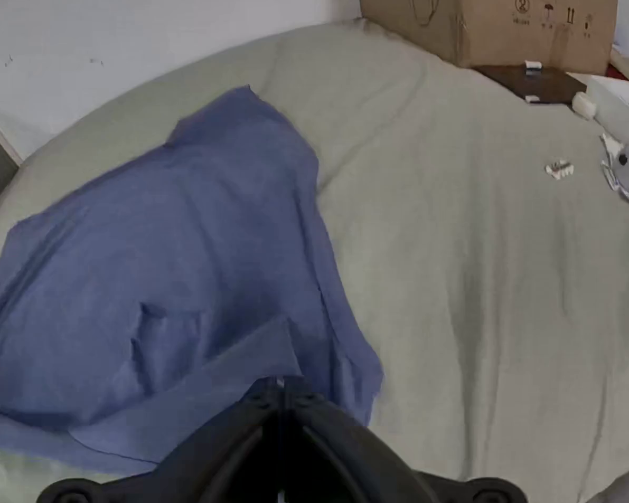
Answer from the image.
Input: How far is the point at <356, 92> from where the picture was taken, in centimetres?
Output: 43.4 cm, roughly.
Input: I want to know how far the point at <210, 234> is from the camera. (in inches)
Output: That's 11.2 in.
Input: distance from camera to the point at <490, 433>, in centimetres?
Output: 15.0 cm.
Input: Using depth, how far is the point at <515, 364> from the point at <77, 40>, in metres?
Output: ~1.326 m
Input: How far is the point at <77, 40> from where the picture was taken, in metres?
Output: Roughly 0.636 m from the viewpoint.
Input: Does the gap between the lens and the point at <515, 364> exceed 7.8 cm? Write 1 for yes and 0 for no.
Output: 1
